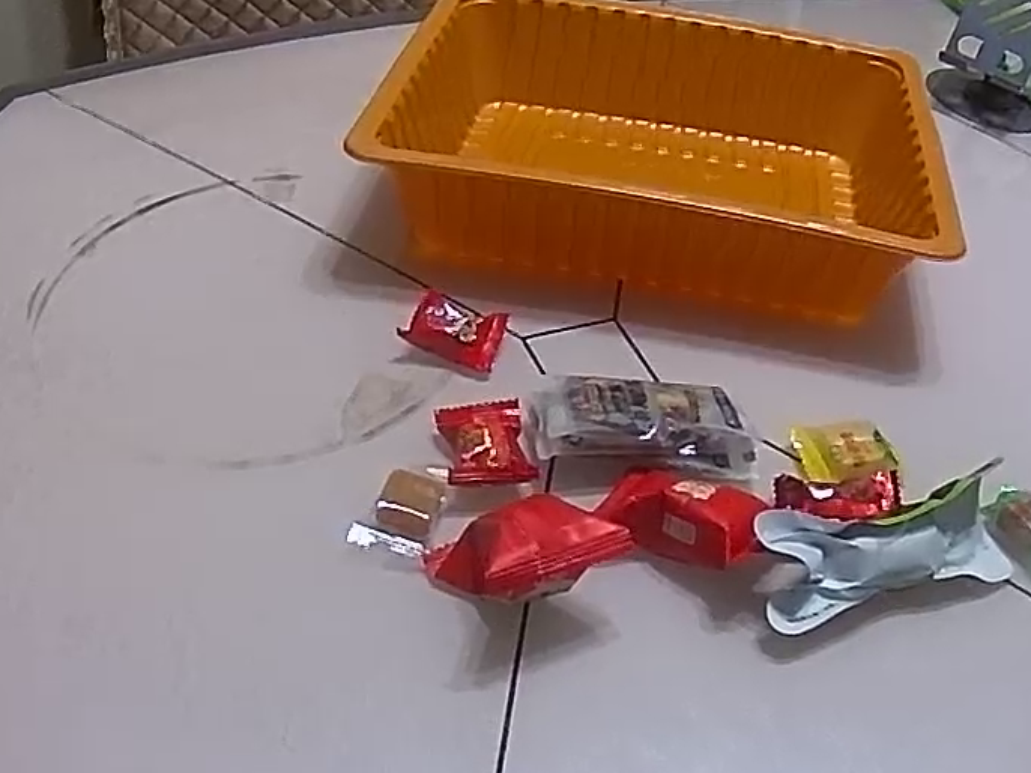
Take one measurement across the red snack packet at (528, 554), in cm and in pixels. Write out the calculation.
True size ≈ 3.4 cm
Endpoints: (502, 504), (549, 593)
Size in the image = √((549 − 502)² + (593 − 504)²) = 101 px
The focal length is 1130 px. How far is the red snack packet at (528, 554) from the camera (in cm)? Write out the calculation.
Distance from the camera = focal length × true size ÷ size in the image = 1130 × 3.4 ÷ 101 = 38.0 cm
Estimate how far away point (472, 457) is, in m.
0.41
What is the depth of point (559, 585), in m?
0.37
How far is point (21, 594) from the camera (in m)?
0.37
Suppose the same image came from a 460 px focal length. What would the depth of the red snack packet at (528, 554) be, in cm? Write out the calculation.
Distance from the camera = focal length × true size ÷ size in the image = 460 × 3.4 ÷ 101 = 15.5 cm
